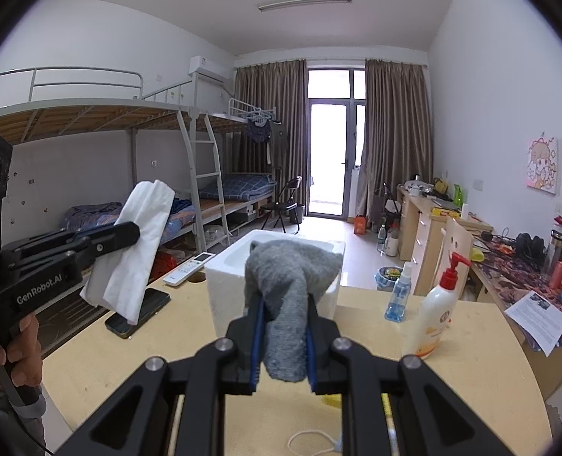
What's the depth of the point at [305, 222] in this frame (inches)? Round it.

~142 inches

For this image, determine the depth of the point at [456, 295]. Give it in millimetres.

~265 millimetres

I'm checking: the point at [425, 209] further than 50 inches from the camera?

yes

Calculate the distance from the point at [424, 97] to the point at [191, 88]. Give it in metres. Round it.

~3.47 metres

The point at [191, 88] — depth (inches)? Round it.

~108 inches

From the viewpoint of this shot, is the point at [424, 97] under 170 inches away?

yes

